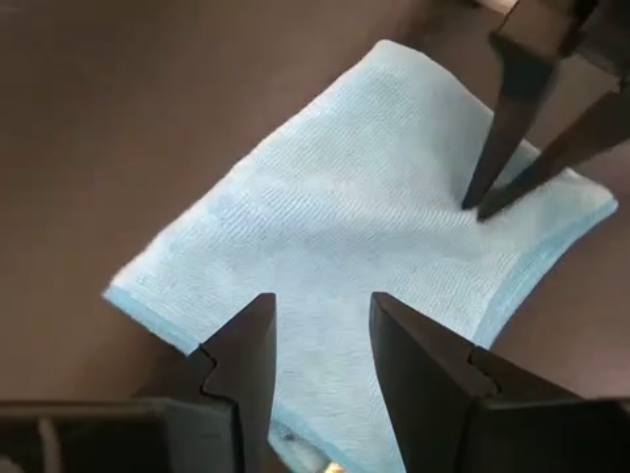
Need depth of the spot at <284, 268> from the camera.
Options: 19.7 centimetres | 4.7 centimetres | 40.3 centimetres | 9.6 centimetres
19.7 centimetres
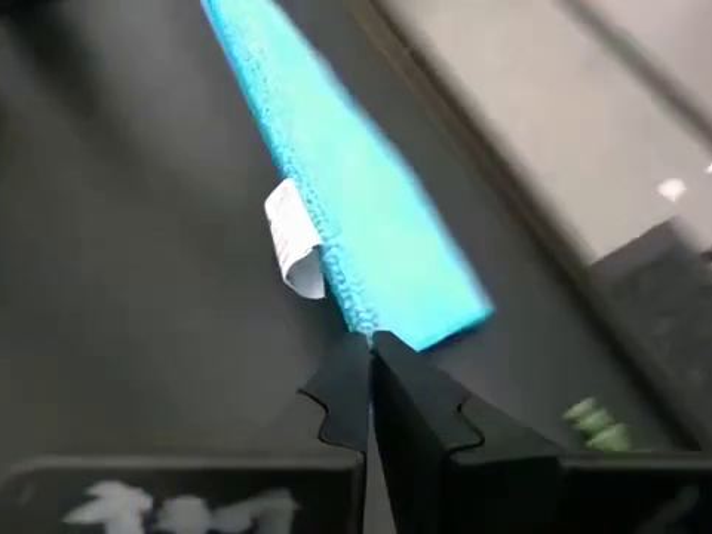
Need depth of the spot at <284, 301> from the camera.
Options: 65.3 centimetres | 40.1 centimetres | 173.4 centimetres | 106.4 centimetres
40.1 centimetres
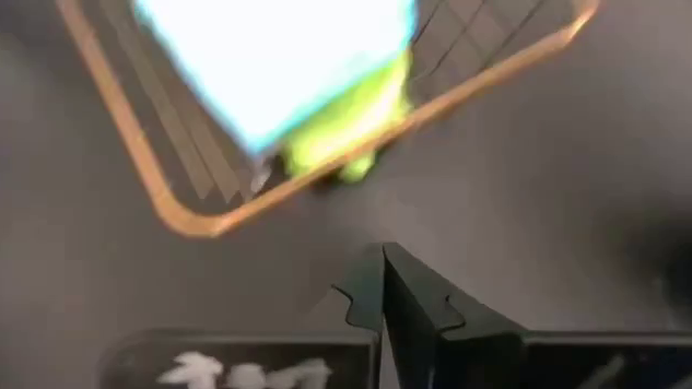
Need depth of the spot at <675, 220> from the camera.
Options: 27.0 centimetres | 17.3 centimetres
27.0 centimetres
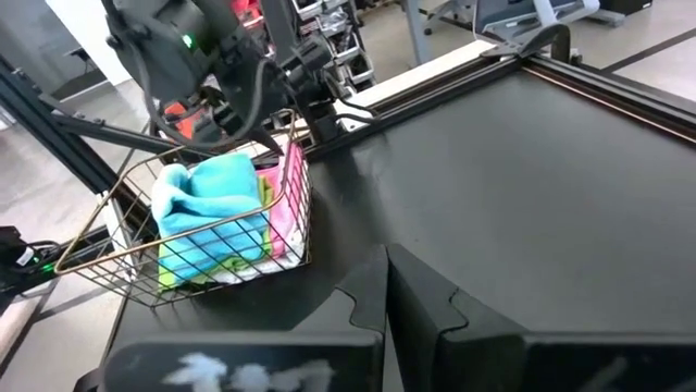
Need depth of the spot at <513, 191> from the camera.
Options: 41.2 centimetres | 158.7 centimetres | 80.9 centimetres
41.2 centimetres
